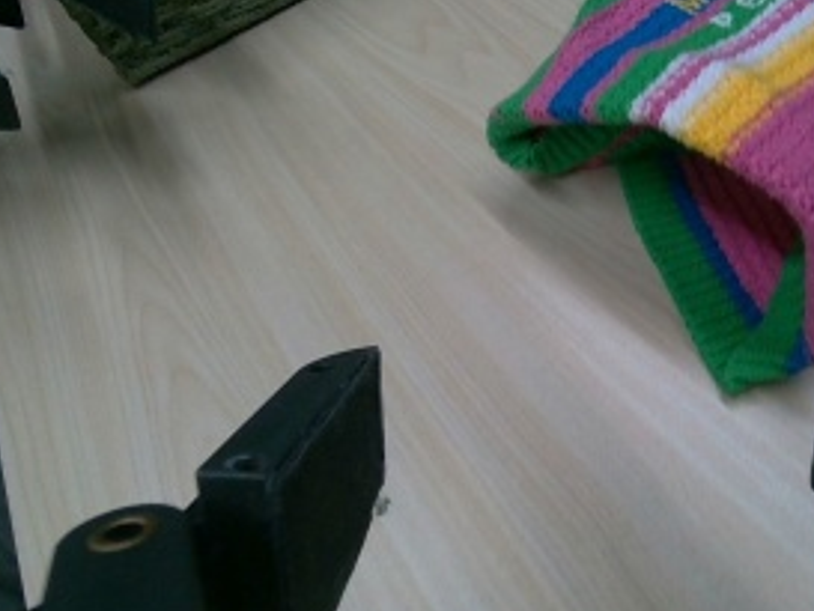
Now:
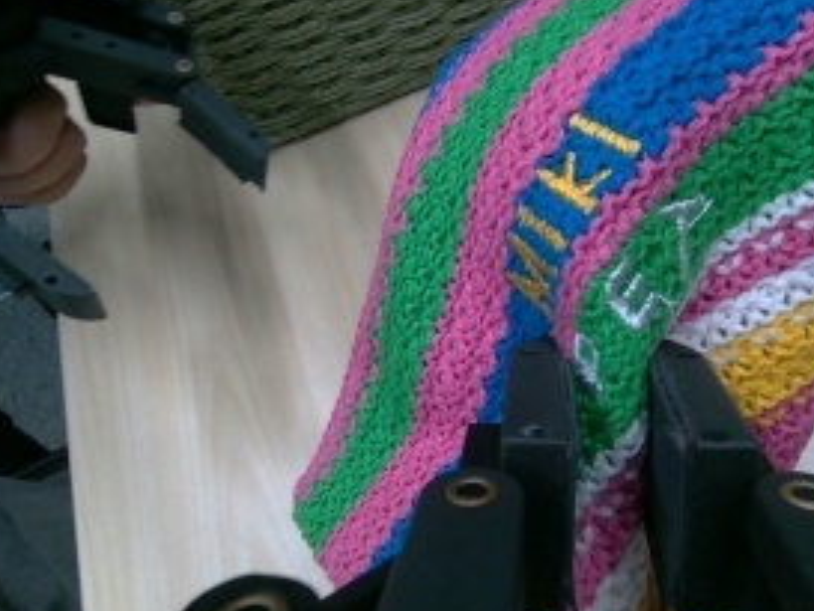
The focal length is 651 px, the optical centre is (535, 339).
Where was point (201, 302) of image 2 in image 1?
[105, 197]
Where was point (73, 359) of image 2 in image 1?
out of view
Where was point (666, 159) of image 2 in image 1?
out of view
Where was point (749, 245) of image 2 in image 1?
out of view
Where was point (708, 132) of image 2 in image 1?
out of view
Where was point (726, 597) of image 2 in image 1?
on the gripper
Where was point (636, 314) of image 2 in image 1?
out of view
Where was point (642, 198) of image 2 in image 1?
out of view
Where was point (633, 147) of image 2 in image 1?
out of view
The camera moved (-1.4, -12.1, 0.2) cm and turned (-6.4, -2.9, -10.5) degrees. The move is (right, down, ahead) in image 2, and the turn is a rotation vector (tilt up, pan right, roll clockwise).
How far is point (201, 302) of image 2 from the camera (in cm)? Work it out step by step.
In image 1: (105, 197)
Lens distortion: small
Corrected for the turn = (105, 197) rotated by (6.4, 2.9, 10.5) degrees = (175, 50)
Disparity in y = 50 - 302 = -252 px
Pixels from centre = 50 - 339 = -289 px
Depth = (focal length × move down - pixels from centre × move ahead) / disparity = (651 × (-12.1) - (-289) × 0.2) / (-252) = (-7877.1 - (-57.8)) / (-252) = -7819.3 / (-252) = 31.0 cm
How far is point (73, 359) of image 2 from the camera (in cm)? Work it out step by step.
In image 1: out of view, so can't triangulate
Depth ≈ 30.2 cm
